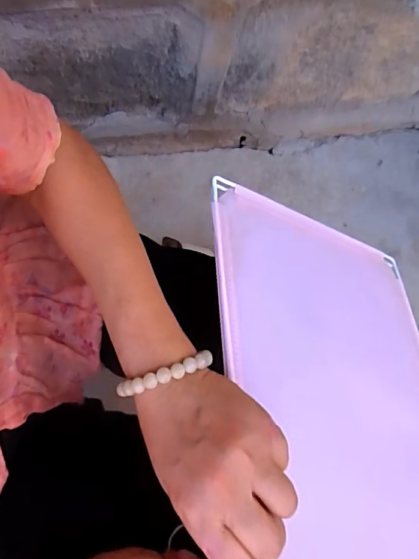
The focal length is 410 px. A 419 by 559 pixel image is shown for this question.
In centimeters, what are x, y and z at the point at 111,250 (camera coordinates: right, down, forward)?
(-7.7, -2.7, 31.5)

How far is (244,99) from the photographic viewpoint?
27.28 inches

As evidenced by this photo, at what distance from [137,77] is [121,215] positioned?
37.4 cm

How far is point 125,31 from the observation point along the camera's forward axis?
490 mm

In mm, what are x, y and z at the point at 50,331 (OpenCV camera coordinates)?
(-157, 42, 408)

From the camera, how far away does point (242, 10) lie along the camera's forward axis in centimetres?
47.6

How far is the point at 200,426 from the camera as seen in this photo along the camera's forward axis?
0.29m

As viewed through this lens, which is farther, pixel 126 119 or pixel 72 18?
pixel 126 119

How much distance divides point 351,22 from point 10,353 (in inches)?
24.10

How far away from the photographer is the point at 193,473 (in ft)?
0.91

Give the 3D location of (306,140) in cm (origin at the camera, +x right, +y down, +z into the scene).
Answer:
(21.0, -32.1, 90.4)

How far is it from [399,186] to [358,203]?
0.368 ft

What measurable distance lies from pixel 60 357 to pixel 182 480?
19.8 centimetres

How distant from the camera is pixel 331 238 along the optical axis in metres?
0.50

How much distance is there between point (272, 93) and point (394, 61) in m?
0.21

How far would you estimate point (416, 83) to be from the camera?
29.13 inches

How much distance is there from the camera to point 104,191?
327 mm

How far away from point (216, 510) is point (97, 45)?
0.54m

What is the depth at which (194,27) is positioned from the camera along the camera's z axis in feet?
1.62
